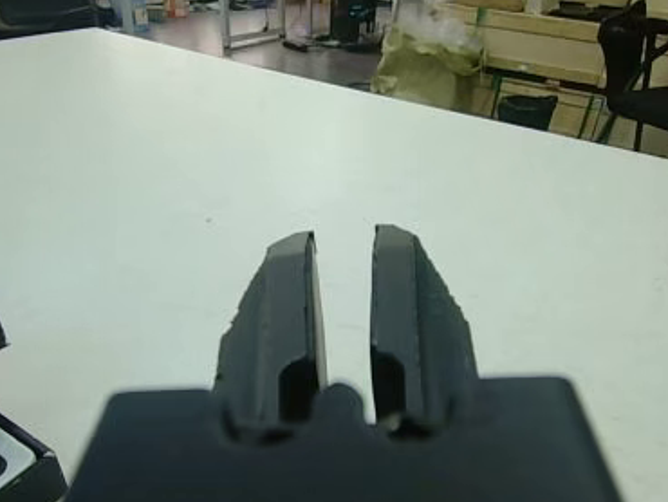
<question>Guess how far the spot at [354, 353] is from the lens. In millimeters, please. Tell me briefly.</question>
<answer>Roughly 265 millimeters from the viewpoint.</answer>
<question>Tell me if the spot at [315, 125] is beyond 900 millimeters from the camera.</question>
<answer>nope</answer>
<question>which one is more distant the spot at [148, 185] or the spot at [74, 13]
Tell me briefly.</question>
<answer>The spot at [74, 13] is more distant.</answer>
<question>Find the depth of the spot at [650, 186]. In millimeters, please. Tell me briefly.</question>
<answer>I'd estimate 478 millimeters.</answer>
<question>What's the depth to the spot at [403, 204], in millimeters? Tell me briefly.</question>
<answer>Looks like 417 millimeters.</answer>
<question>What's the as-the-crow-flies distance from the spot at [403, 204] to the spot at [74, 13], in millimeters? Tell me briefly.</question>
<answer>About 2144 millimeters.</answer>
